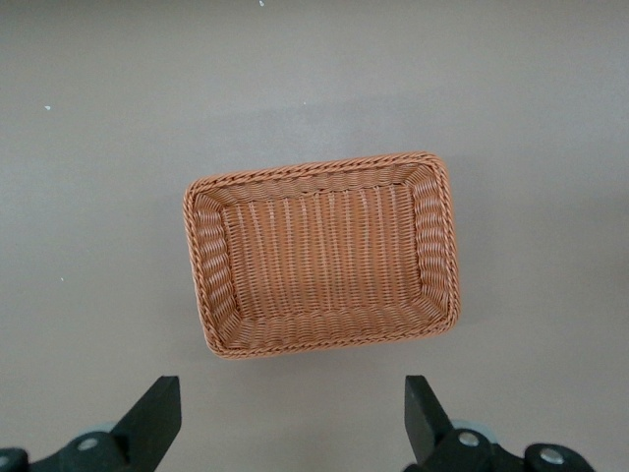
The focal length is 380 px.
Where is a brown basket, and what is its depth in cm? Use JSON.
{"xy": [319, 255], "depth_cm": 54.6}
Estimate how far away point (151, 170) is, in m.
0.540
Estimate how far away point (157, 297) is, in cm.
56.4
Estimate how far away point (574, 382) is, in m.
0.586
